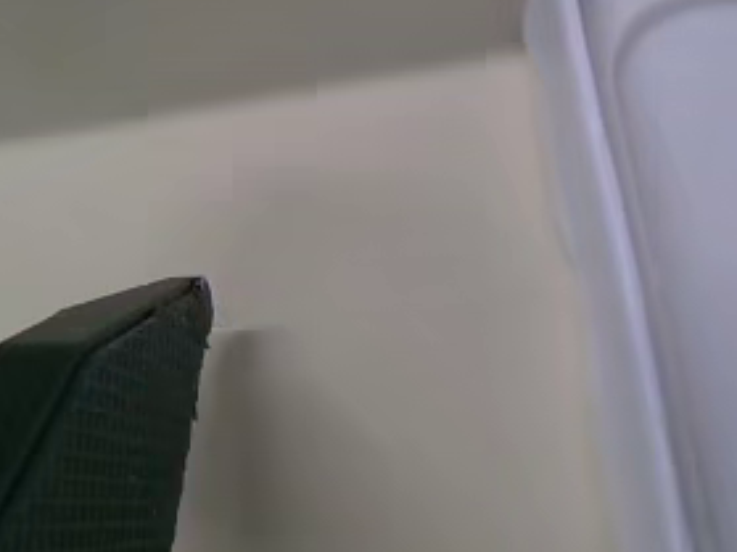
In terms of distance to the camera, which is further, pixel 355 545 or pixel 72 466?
pixel 355 545

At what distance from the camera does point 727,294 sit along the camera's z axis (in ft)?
0.331

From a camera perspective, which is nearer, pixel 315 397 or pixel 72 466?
pixel 72 466

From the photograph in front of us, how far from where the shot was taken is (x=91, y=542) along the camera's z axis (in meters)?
0.074

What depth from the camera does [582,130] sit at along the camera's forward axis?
10.7 centimetres

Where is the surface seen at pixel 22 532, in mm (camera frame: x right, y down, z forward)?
(-21, 16, 66)

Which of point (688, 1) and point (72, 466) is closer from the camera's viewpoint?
point (72, 466)

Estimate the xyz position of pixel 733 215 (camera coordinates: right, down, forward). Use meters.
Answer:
(0.038, -0.006, 0.104)

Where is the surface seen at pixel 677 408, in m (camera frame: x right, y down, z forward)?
(0.029, 0.012, 0.096)

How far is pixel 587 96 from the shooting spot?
4.22 inches

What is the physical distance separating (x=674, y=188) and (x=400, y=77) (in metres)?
0.034

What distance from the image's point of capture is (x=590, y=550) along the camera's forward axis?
101 millimetres

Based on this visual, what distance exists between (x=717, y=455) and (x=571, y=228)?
2.9cm

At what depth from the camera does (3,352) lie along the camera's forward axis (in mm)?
76

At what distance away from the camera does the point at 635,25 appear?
0.111m

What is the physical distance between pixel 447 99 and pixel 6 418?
0.066m

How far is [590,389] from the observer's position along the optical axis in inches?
4.20

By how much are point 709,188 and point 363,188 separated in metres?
0.037

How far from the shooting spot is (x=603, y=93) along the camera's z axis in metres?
0.108
